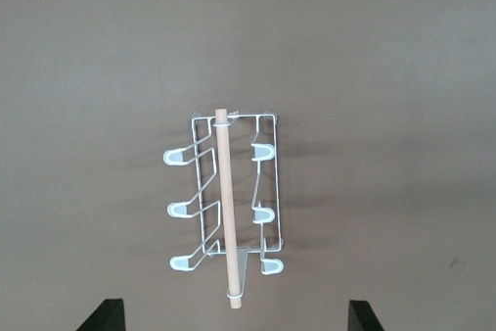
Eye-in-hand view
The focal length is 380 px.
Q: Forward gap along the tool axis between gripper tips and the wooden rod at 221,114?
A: 27.9 centimeters in the pointing direction.
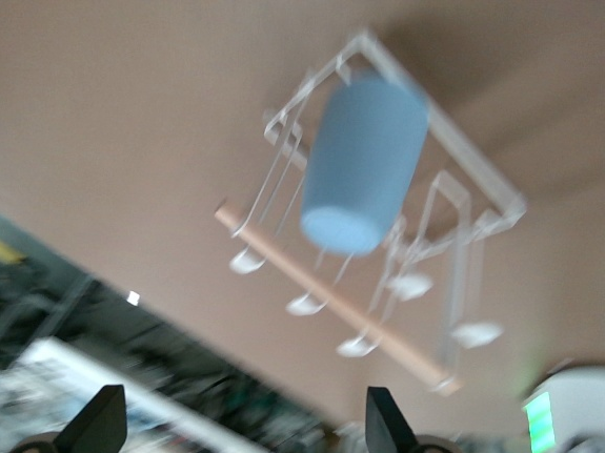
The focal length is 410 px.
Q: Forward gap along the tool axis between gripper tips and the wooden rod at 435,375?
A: 16.4 centimeters in the pointing direction.
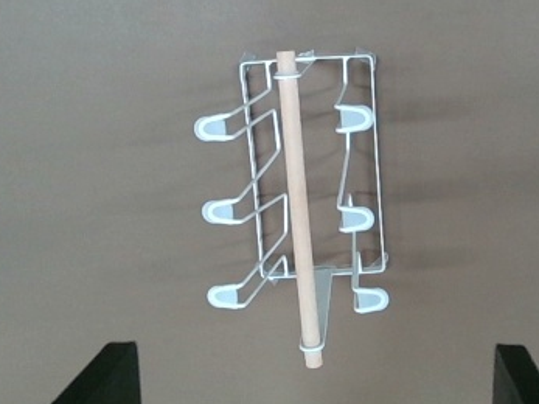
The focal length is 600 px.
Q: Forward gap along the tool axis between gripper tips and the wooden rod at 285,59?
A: 27.4 centimeters in the pointing direction.
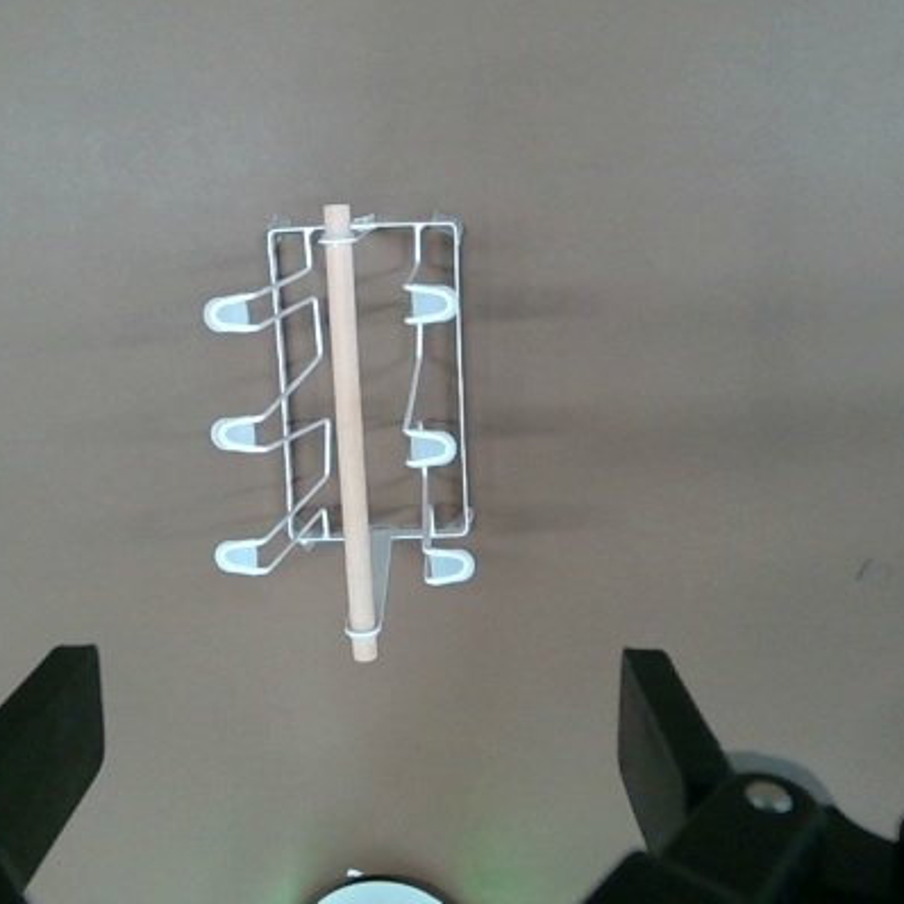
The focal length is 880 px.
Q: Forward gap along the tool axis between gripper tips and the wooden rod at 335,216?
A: 29.0 centimeters in the pointing direction.
